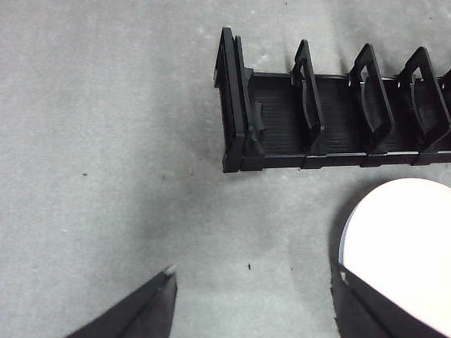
- Does the end effector need a leftward or rightward shift to align with the black rack at (302,118)?
(a) left (b) right
- (b) right
- What is the forward (approach-axis) distance from the jaw tips to the black rack at (302,118)?
(a) 18 inches (b) 12 inches (c) 27 inches
- (b) 12 inches
